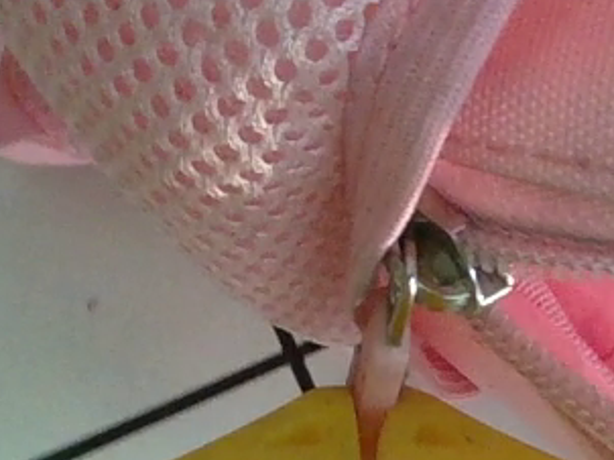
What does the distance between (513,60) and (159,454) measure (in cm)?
14.9

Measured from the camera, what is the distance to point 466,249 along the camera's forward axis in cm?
7.9

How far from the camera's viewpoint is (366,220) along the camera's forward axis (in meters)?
0.079

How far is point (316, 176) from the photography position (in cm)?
8.1

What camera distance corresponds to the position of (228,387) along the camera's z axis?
205mm

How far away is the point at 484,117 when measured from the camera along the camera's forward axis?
0.075 m

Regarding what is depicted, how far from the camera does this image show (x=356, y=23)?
0.237ft

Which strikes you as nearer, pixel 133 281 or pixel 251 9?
pixel 251 9

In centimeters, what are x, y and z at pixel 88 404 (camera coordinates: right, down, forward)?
(-5.1, 4.0, 19.7)

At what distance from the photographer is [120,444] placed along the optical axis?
19.5 centimetres

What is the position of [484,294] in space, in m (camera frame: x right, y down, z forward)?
(0.017, 0.006, 0.078)

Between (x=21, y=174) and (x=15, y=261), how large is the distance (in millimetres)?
24

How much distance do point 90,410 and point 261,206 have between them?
0.426 ft

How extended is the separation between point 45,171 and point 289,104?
15.5cm

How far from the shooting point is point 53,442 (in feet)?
0.633

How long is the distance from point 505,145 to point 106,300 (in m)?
0.150

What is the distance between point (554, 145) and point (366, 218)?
19mm

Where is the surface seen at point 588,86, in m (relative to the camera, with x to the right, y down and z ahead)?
(0.027, -0.014, 0.075)

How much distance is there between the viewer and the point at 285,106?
0.075 meters
